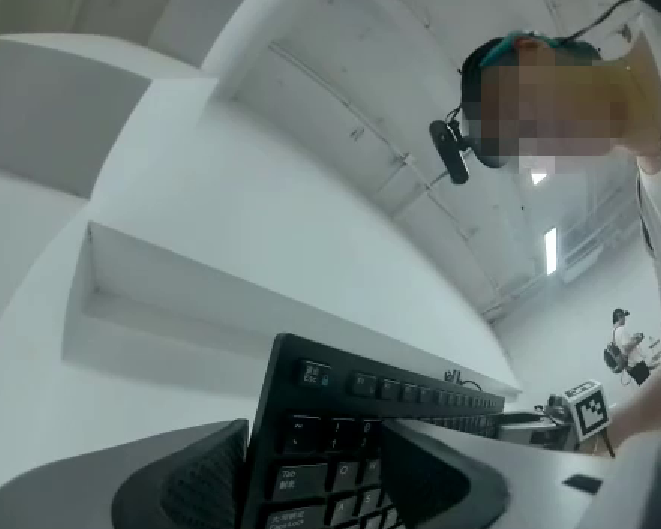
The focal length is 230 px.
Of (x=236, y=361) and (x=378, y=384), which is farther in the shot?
(x=236, y=361)

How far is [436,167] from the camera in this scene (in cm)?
200.3

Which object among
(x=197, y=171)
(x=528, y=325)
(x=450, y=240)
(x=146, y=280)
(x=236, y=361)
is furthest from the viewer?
(x=528, y=325)

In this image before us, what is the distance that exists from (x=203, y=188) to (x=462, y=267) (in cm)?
316.5

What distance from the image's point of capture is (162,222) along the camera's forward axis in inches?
12.54

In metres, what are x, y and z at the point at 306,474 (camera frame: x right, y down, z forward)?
(-0.010, 0.090, 0.071)

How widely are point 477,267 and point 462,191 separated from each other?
1301 millimetres

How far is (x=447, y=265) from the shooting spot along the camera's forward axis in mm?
2791

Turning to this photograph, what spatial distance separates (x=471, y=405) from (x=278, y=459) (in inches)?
6.81

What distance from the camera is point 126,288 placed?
1.040 feet

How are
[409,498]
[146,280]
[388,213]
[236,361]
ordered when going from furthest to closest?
1. [388,213]
2. [236,361]
3. [146,280]
4. [409,498]

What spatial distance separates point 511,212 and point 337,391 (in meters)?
3.28

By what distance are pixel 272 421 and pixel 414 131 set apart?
2225mm

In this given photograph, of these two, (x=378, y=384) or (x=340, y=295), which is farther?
(x=340, y=295)

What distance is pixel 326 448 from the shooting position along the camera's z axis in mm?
80

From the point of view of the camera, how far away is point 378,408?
0.320 feet

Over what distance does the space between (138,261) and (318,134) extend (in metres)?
1.71

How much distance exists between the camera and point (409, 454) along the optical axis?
6.8 centimetres

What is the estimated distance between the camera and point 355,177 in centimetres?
193.0

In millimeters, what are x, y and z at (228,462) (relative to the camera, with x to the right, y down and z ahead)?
(-41, 78, 64)

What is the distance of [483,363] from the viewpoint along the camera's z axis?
1.32 metres

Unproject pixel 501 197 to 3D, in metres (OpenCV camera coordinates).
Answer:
(1.909, -0.828, 2.256)
